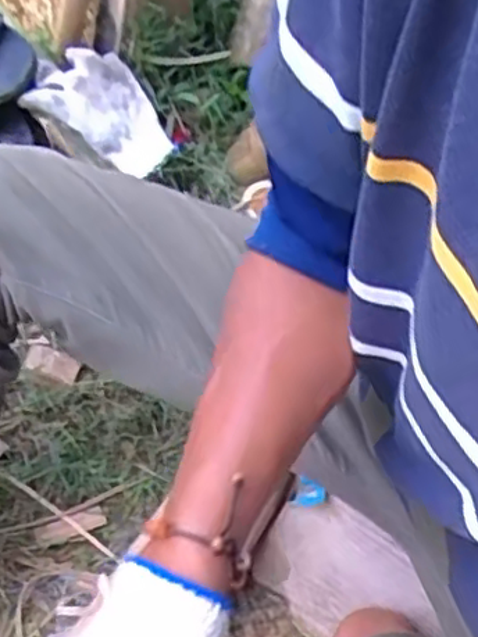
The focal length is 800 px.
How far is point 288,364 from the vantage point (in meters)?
0.378

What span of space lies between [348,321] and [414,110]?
13.8cm

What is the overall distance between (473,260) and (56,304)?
0.347 metres

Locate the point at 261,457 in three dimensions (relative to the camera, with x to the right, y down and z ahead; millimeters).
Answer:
(10, 63, 360)

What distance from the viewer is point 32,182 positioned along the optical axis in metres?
0.556

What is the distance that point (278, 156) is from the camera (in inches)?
14.15

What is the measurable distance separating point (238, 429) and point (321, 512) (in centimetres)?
35.6

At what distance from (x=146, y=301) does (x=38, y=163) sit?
4.91 inches

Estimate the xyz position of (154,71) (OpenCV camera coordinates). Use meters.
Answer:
(-0.100, -0.288, 0.969)

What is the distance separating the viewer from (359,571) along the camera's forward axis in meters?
0.694

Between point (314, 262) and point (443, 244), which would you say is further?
point (314, 262)

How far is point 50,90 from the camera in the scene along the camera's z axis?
0.867 meters

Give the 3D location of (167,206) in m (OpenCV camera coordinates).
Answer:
(-0.052, -0.080, 0.585)

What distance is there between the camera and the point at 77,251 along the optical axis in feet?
1.808

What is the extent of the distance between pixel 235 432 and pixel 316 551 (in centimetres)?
38.8

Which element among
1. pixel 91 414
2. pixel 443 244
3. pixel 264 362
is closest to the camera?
pixel 443 244

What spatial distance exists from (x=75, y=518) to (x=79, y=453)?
6.7 cm

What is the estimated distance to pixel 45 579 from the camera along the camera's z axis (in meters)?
0.704

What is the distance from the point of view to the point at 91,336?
0.556 meters

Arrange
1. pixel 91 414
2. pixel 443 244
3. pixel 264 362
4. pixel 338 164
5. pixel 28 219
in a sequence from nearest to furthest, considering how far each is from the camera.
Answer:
pixel 443 244, pixel 338 164, pixel 264 362, pixel 28 219, pixel 91 414

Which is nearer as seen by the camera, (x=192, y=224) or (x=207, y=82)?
(x=192, y=224)

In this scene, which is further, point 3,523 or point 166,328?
point 3,523

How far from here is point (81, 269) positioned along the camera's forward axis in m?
0.549
